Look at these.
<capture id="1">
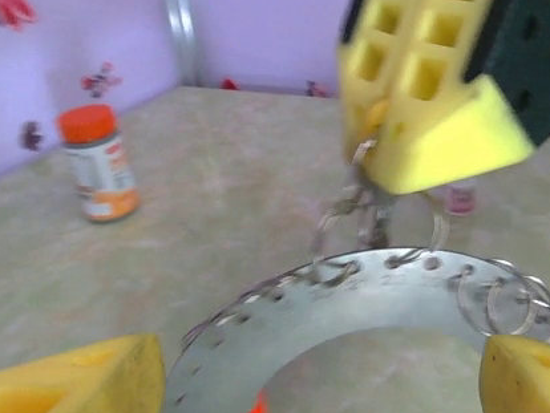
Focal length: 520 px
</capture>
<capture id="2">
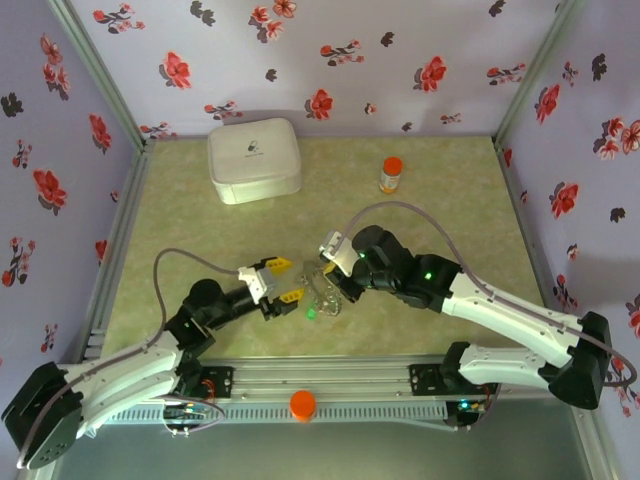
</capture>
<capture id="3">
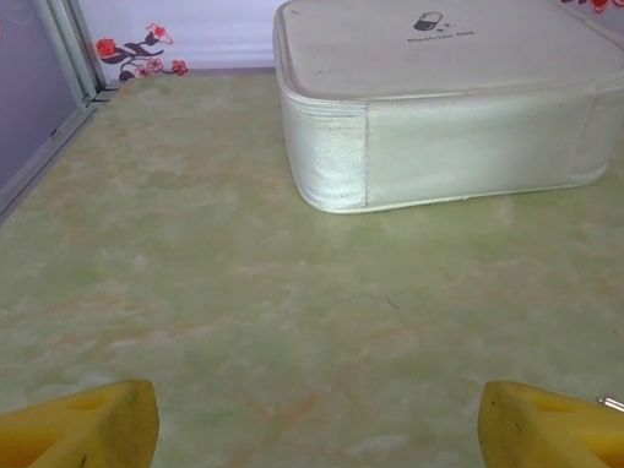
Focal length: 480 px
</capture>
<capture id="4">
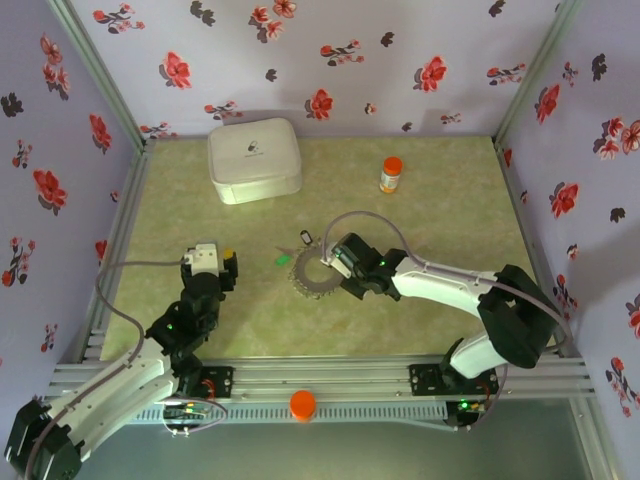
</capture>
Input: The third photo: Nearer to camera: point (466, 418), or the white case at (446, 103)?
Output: Point (466, 418), by the look of it.
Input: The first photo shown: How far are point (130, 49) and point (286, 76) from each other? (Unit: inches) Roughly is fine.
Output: That's roughly 10 inches.
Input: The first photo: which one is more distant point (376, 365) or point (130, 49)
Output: Point (130, 49) is further.
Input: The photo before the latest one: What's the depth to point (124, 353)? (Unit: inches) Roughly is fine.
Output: About 11 inches from the camera.
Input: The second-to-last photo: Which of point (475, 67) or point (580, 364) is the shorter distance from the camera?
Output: It's point (580, 364).
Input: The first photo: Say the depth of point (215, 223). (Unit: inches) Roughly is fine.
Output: I'd say 20 inches.
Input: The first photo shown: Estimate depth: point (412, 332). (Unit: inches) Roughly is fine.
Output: Approximately 14 inches.
